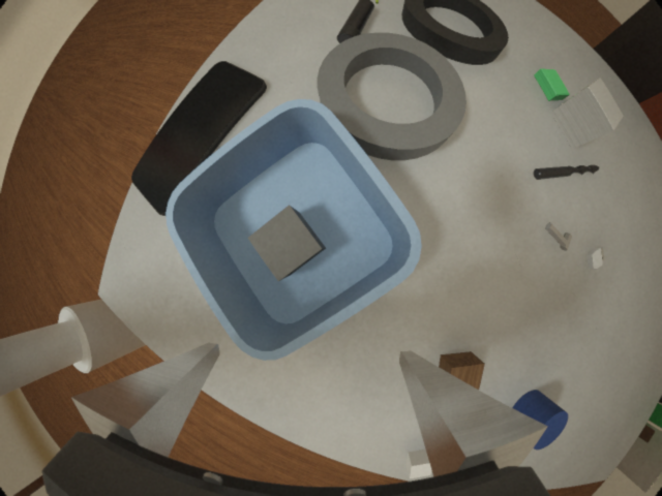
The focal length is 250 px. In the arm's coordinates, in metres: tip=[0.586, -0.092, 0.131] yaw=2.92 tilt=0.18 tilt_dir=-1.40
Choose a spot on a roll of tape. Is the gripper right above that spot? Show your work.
Roll of tape: pixel (409, 59)
Spot straight below the gripper: (321, 319)
Offset right in the picture ≈ 0.070 m
Offset up in the picture ≈ 0.213 m
Picture right, in the arm's axes = (cos(yaw), sin(yaw)) = (cos(2.92), sin(2.92)) = (-0.976, 0.220)
Picture up, in the arm's axes = (-sin(yaw), cos(yaw)) = (-0.220, -0.976)
Move = offset right × picture right + offset up × picture up = 0.070 × (-0.976, 0.220) + 0.213 × (-0.220, -0.976) = (-0.115, -0.192) m
Goal = tip + move = (0.586, -0.092) + (-0.115, -0.192) = (0.471, -0.284) m
Distance to move = √((-0.115)² + (-0.192)²) = 0.224 m
Lined up (within 0.02 m)? 0.224 ≥ 0.02, so no
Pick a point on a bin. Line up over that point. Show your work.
Bin: pixel (326, 200)
Spot straight below the gripper: (321, 319)
Offset right in the picture ≈ 0.003 m
Offset up in the picture ≈ 0.087 m
Picture right, in the arm's axes = (cos(yaw), sin(yaw)) = (cos(2.92), sin(2.92)) = (-0.976, 0.220)
Picture up, in the arm's axes = (-sin(yaw), cos(yaw)) = (-0.220, -0.976)
Move = offset right × picture right + offset up × picture up = 0.003 × (-0.976, 0.220) + 0.087 × (-0.220, -0.976) = (-0.022, -0.084) m
Goal = tip + move = (0.586, -0.092) + (-0.022, -0.084) = (0.564, -0.176) m
Distance to move = √((-0.022)² + (-0.084)²) = 0.087 m
Lined up already (within 0.02 m)? 0.087 ≥ 0.02, so no
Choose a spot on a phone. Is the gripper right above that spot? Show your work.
Phone: pixel (196, 130)
Spot straight below the gripper: (321, 319)
Offset right in the picture ≈ -0.112 m
Offset up in the picture ≈ 0.153 m
Picture right, in the arm's axes = (cos(yaw), sin(yaw)) = (cos(2.92), sin(2.92)) = (-0.976, 0.220)
Picture up, in the arm's axes = (-sin(yaw), cos(yaw)) = (-0.220, -0.976)
Move = offset right × picture right + offset up × picture up = -0.112 × (-0.976, 0.220) + 0.153 × (-0.220, -0.976) = (0.076, -0.174) m
Goal = tip + move = (0.586, -0.092) + (0.076, -0.174) = (0.662, -0.266) m
Distance to move = √(0.076² + (-0.174)²) = 0.190 m
Lined up (within 0.02 m)? 0.190 ≥ 0.02, so no
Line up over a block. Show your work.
Block: pixel (287, 243)
Spot straight below the gripper: (321, 319)
Offset right in the picture ≈ -0.018 m
Offset up in the picture ≈ 0.055 m
Picture right, in the arm's axes = (cos(yaw), sin(yaw)) = (cos(2.92), sin(2.92)) = (-0.976, 0.220)
Picture up, in the arm's axes = (-sin(yaw), cos(yaw)) = (-0.220, -0.976)
Move = offset right × picture right + offset up × picture up = -0.018 × (-0.976, 0.220) + 0.055 × (-0.220, -0.976) = (0.005, -0.058) m
Goal = tip + move = (0.586, -0.092) + (0.005, -0.058) = (0.591, -0.150) m
Distance to move = √(0.005² + (-0.058)²) = 0.058 m
Lined up already (within 0.02 m)? 0.058 ≥ 0.02, so no
